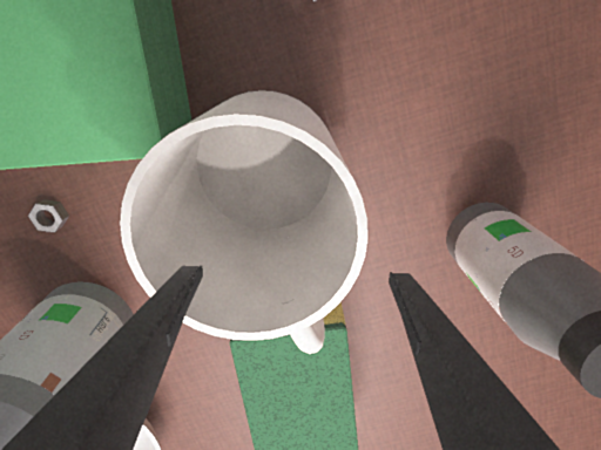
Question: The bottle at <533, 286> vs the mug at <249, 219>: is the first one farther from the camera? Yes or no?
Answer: no

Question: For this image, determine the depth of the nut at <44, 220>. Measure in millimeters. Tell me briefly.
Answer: Somewhere near 234 mm.

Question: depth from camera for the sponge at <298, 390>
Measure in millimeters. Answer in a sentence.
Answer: It's 246 mm away.

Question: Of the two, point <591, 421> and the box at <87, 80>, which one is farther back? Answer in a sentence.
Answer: That would be point <591, 421>.

